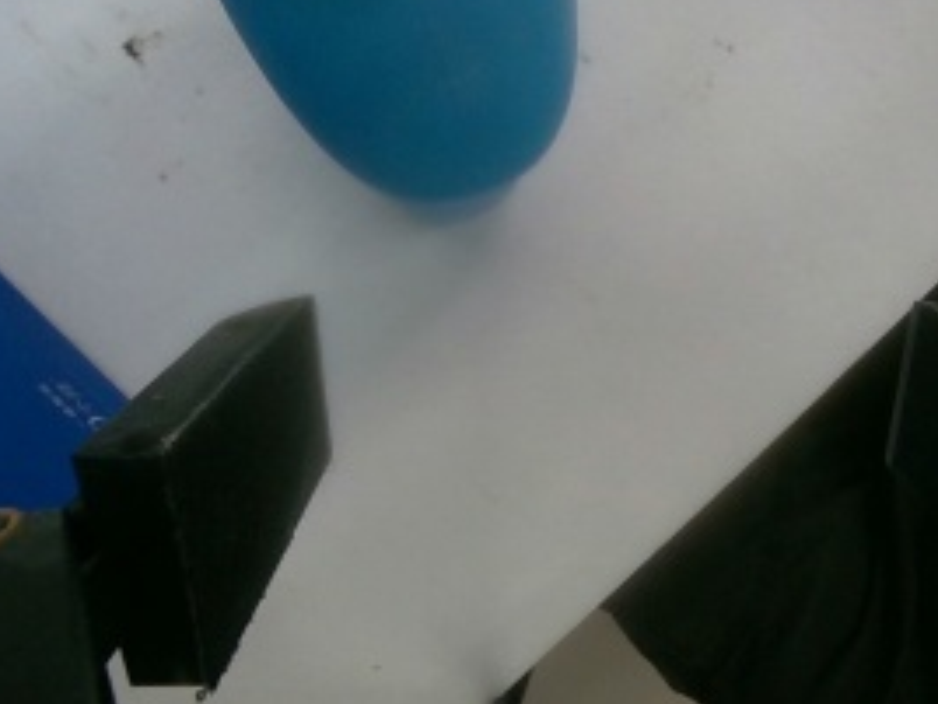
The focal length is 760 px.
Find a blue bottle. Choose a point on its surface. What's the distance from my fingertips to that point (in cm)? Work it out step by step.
Where the fingertips would meet: pixel (600, 366), depth ~ 11.4 cm
Blue bottle: pixel (404, 22), depth ~ 9.7 cm
Forward = object depth - fingertip depth = 9.7 - 11.4 = -1.7 cm
Right of the fingertips ~ -2.6 cm
Down from the fingertips ~ -4.5 cm
Distance = sqrt(forward**2 + right**2 + down**2) = sqrt((-1.7)**2 + (-2.6)**2 + (-4.5)**2) = 5.5 cm
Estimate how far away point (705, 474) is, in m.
0.289
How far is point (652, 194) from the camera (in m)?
0.275
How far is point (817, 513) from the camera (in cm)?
41.9
